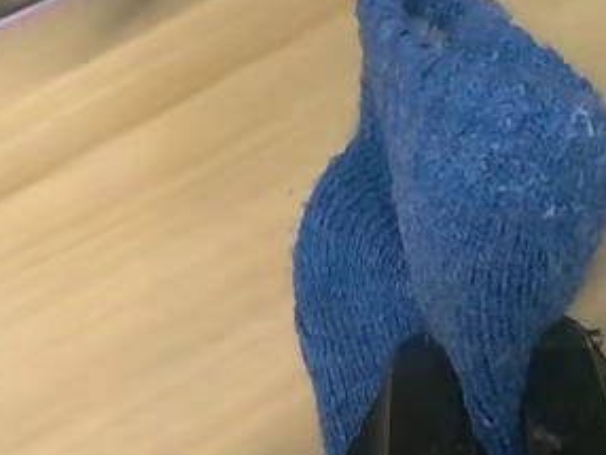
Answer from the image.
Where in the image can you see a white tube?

I'd need a view that shows the white tube, and this one doesn't.

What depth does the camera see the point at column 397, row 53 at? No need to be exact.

Roughly 10 centimetres from the viewpoint.

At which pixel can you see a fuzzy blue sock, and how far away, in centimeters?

column 482, row 193, 8 centimetres

